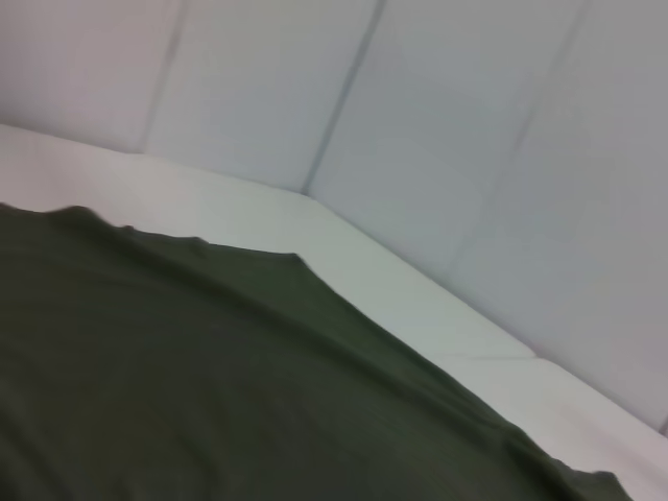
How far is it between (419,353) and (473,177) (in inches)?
18.29

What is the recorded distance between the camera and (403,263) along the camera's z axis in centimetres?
112.2

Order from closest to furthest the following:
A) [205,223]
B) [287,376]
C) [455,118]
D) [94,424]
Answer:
1. [94,424]
2. [287,376]
3. [205,223]
4. [455,118]

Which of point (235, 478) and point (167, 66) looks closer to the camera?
point (235, 478)

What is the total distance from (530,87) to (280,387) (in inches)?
28.64

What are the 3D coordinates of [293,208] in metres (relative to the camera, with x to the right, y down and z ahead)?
(-0.060, -0.085, 1.152)

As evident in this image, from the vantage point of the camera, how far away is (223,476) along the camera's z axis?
38.0 centimetres

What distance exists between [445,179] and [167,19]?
1.696ft

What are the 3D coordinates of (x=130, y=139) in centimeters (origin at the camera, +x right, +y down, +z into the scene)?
(-30.8, -18.2, 100.5)

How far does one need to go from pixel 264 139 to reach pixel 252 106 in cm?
7.3

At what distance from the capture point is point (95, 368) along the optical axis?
1.408 feet

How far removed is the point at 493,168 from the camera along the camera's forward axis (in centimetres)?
104.9

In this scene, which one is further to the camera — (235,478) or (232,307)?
(232,307)

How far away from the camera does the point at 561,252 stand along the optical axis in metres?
0.962

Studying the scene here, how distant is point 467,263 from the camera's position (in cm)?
106.5

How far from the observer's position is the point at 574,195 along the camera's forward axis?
37.63 inches

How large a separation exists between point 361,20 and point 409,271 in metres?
0.496

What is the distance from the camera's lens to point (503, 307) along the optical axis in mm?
1015

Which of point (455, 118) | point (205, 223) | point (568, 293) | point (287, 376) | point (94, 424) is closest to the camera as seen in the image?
point (94, 424)

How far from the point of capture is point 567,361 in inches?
37.06

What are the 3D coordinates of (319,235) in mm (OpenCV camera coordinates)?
(-12, -32, 1052)

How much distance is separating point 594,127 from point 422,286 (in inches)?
13.70

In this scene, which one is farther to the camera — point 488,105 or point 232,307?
point 488,105
